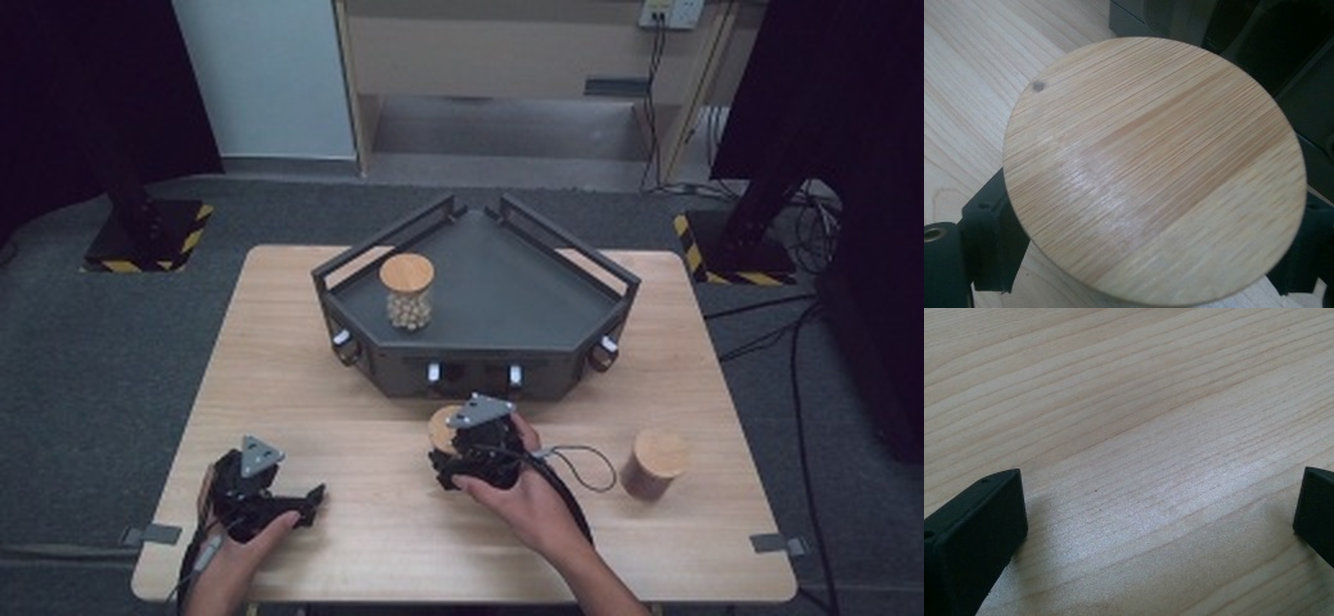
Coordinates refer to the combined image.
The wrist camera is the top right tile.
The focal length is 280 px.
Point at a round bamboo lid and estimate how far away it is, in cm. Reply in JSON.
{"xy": [1156, 167], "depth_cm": 5.4}
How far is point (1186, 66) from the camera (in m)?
0.066
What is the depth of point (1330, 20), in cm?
8.6
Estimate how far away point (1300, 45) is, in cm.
9.7
